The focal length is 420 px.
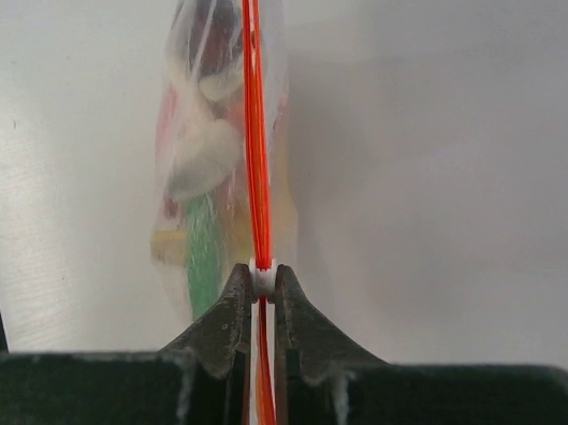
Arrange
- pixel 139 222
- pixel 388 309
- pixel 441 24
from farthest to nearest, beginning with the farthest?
pixel 441 24 > pixel 388 309 > pixel 139 222

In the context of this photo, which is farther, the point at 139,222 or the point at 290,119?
the point at 290,119

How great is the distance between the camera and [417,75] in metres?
0.445

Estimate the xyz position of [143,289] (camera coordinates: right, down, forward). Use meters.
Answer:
(-0.123, 0.067, 0.361)

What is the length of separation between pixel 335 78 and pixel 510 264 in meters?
0.258

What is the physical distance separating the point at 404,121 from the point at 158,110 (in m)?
0.243

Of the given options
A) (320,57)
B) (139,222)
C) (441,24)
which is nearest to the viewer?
(139,222)

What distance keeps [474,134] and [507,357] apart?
0.227m

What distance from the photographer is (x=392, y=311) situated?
0.397 metres

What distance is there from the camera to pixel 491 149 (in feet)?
1.465

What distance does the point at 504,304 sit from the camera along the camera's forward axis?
0.419 metres

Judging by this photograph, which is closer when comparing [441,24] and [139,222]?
[139,222]

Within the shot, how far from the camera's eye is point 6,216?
1.152ft

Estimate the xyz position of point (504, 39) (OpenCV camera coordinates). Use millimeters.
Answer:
(242, -191, 473)

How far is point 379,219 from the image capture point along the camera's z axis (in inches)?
16.17

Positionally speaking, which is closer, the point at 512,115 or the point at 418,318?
the point at 418,318

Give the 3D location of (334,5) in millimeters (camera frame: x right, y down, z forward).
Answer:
(52, -214, 442)

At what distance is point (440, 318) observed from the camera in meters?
0.405

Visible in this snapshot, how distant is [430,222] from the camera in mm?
420

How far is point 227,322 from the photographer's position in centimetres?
9.2

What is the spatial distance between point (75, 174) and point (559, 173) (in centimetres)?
48.9

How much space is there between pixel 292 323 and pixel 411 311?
337 mm

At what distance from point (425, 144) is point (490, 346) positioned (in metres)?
0.209
